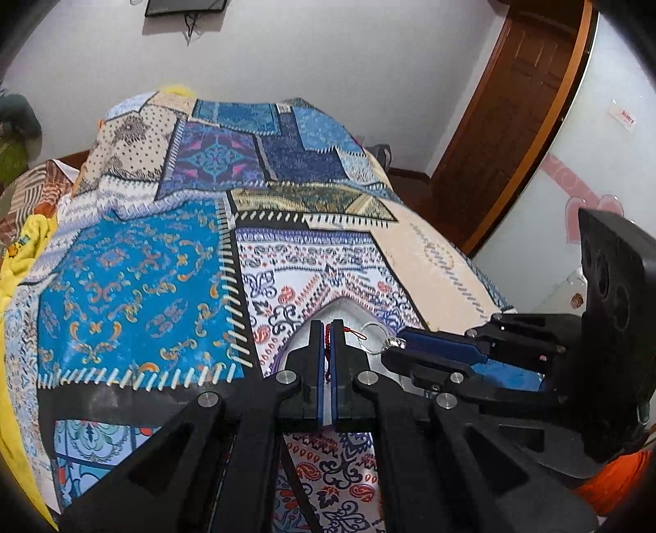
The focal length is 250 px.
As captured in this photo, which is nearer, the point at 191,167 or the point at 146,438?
the point at 146,438

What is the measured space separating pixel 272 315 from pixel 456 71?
219.0 centimetres

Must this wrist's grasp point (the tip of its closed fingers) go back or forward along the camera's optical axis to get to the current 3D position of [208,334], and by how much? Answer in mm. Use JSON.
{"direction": "forward", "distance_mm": 35}

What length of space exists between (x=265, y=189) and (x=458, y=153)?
198.3 centimetres

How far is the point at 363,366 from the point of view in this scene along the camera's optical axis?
8.9cm

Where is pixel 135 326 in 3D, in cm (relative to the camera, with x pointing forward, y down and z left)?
(14.8, 4.8, 14.9)

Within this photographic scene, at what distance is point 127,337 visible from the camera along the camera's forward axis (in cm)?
13.8

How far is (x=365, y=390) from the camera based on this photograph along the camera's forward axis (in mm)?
73

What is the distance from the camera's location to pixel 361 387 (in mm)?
75

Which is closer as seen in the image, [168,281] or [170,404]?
[170,404]

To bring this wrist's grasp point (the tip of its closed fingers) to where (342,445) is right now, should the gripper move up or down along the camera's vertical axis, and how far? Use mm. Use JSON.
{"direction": "down", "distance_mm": 86}

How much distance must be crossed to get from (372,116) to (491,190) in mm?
1011

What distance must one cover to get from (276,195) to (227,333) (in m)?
0.218

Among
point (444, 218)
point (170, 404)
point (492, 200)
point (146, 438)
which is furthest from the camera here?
point (444, 218)

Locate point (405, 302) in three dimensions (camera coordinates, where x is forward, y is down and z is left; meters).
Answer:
(0.257, 0.040, -0.081)

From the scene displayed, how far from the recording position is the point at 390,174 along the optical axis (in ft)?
6.577

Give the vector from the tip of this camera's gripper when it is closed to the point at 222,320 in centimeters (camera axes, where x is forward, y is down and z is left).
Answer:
(4.5, 0.8, 8.0)

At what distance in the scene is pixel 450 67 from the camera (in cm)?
130.4

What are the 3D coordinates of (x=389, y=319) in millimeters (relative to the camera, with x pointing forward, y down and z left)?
(232, 53, -57)

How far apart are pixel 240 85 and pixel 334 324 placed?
56.17 inches

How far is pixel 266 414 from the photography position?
6.2cm

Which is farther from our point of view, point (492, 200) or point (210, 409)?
point (492, 200)

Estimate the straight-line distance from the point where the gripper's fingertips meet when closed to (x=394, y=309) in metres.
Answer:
0.131

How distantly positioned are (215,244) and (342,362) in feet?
0.638

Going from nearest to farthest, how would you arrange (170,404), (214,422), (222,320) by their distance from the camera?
(214,422)
(170,404)
(222,320)

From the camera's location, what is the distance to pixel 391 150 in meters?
1.819

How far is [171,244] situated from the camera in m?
0.224
